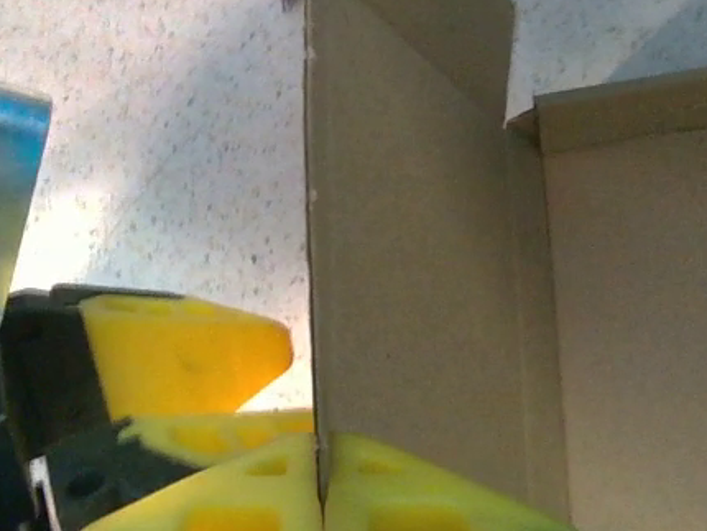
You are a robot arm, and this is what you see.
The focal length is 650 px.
nearer the camera? the surface at (245, 161) or the surface at (81, 290)
Closer: the surface at (81, 290)
Depth estimate for the surface at (280, 180), please. Report lengths in inches.
It's 12.7 inches away.
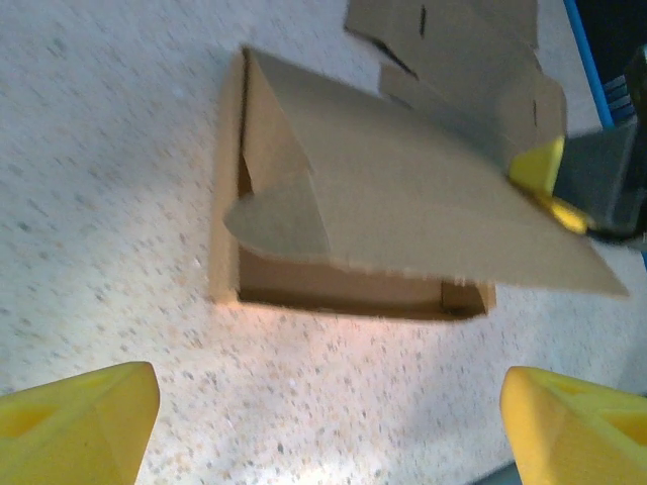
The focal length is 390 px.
nearer the camera? the surface at (207, 106) or the surface at (579, 452)
Closer: the surface at (579, 452)
Depth estimate for the surface at (620, 225), please. Report lengths in inches.
It's 8.6 inches away.
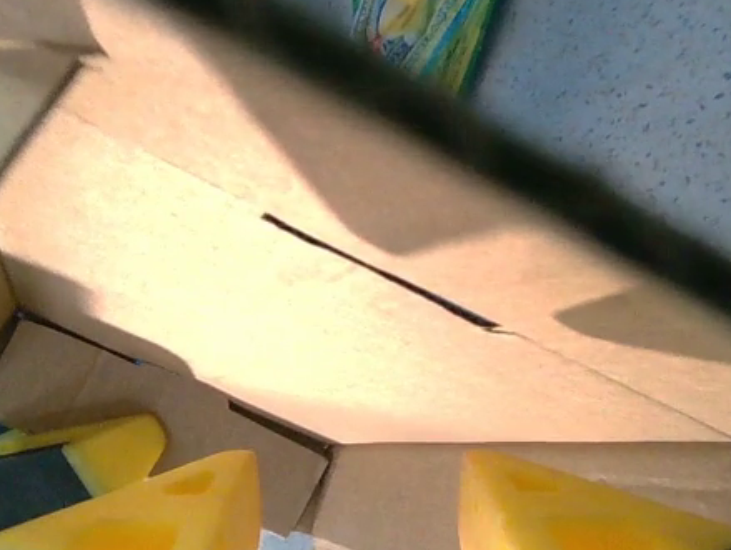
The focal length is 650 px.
nearer the camera? the surface at (710, 214) or the surface at (553, 505)
Closer: the surface at (553, 505)
Depth estimate for the surface at (295, 450), please. Report lengths in inches.
It's 10.9 inches away.
